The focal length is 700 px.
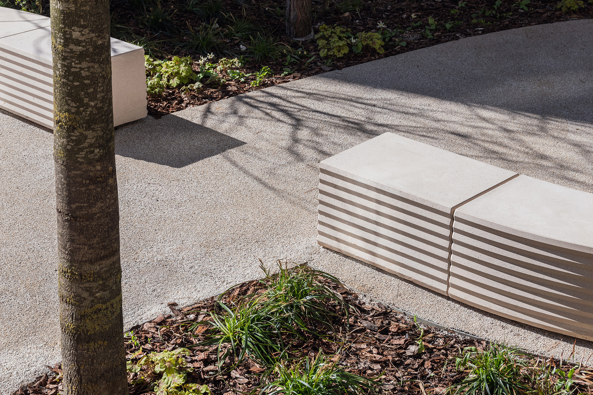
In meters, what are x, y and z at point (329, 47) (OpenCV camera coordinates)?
(0.37, -1.74, 8.12)

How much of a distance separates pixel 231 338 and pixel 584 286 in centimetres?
183

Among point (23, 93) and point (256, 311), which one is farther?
point (23, 93)

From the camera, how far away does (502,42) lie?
8.24 metres

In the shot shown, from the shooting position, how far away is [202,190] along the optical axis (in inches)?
213

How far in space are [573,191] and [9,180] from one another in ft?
13.6

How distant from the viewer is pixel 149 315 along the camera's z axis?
4.01 meters

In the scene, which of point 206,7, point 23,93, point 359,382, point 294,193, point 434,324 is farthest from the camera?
point 206,7

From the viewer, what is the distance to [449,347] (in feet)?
12.3

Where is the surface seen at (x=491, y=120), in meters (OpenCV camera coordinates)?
(1.82, -0.72, 6.60)

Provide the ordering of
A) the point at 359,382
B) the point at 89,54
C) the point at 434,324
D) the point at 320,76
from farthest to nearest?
the point at 320,76
the point at 434,324
the point at 359,382
the point at 89,54

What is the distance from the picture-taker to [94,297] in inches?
104

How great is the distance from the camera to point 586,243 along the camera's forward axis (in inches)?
139

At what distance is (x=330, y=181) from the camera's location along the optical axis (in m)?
4.43

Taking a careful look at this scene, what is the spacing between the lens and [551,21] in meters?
8.82

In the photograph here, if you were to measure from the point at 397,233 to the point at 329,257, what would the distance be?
57 centimetres

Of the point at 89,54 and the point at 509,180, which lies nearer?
the point at 89,54

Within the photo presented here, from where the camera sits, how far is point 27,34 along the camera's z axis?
21.5 ft

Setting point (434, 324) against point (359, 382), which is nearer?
point (359, 382)

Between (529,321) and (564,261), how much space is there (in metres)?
0.45

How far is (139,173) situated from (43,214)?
909mm

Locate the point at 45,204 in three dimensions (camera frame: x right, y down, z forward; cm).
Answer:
(-190, 5, 518)

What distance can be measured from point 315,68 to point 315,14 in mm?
1582
